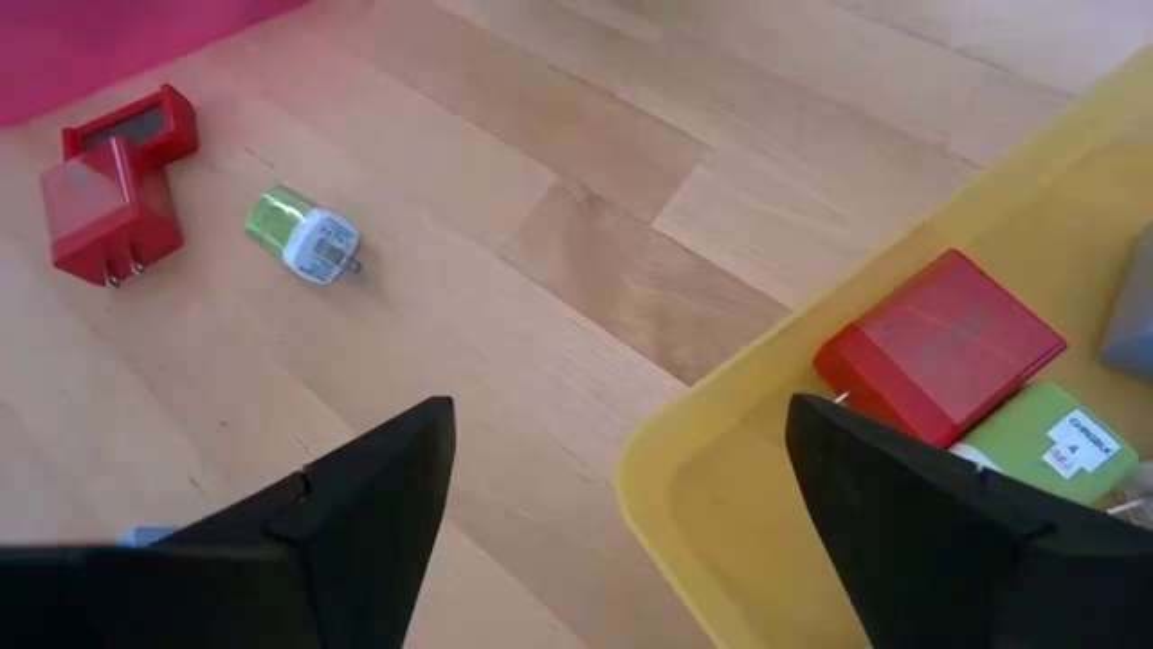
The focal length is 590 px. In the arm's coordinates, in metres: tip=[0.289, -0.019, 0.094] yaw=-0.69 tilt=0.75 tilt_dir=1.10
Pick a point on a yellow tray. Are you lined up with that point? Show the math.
Yellow tray: pixel (723, 487)
Going straight down, the gripper lands at: (665, 484)
Error right in the picture ≈ 0.020 m
Error up in the picture ≈ -0.002 m
Picture right, in the arm's axes = (cos(yaw), sin(yaw)) = (cos(-0.69), sin(-0.69)) = (0.771, -0.637)
Picture up, in the arm's axes = (-sin(yaw), cos(yaw)) = (0.637, 0.771)
Move = error right × picture right + error up × picture up = 0.020 × (0.771, -0.637) + (-0.002) × (0.637, 0.771) = (0.014, -0.014) m
Target = tip + move = (0.289, -0.019) + (0.014, -0.014) = (0.303, -0.033) m
Length of the move = √(0.014² + (-0.014)²) = 0.01980 m
Lined up (within 0.02 m)? 0.01980 < 0.02, so yes
